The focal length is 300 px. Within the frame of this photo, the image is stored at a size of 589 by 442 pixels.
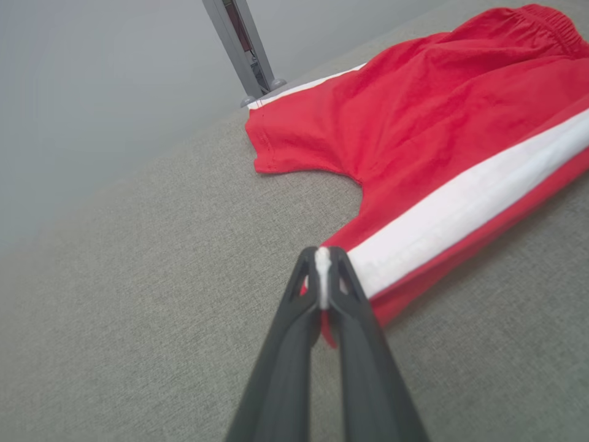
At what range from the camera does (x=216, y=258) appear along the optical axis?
0.233 metres

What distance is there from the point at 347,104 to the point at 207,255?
0.591ft

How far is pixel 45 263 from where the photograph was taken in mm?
317

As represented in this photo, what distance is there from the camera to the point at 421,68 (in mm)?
254

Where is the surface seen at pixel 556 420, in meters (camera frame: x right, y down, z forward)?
(0.125, 0.096, 0.121)

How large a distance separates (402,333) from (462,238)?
6.3 cm

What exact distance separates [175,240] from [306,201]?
0.116 metres

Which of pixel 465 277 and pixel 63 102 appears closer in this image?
pixel 465 277

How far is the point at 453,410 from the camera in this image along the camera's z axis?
0.136m

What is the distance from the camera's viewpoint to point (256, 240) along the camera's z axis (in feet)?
0.752

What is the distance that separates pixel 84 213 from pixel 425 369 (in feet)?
1.201

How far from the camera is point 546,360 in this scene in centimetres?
13.4

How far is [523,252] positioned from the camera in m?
0.163

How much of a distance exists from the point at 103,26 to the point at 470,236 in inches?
23.52

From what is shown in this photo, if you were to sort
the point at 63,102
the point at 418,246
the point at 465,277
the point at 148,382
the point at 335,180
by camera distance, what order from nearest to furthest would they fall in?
the point at 418,246
the point at 465,277
the point at 148,382
the point at 335,180
the point at 63,102

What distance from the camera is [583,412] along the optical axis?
0.119m

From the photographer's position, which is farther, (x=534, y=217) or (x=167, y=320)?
(x=167, y=320)

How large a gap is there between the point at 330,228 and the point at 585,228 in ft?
0.524

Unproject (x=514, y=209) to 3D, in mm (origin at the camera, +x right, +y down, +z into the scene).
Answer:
(119, -7, 150)

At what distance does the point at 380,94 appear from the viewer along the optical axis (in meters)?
0.267

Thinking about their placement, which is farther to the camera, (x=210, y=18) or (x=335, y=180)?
(x=210, y=18)

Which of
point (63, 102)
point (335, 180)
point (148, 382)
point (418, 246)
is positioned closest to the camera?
point (418, 246)

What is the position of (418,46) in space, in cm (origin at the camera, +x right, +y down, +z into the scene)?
(12.0, -17.0, 28.5)
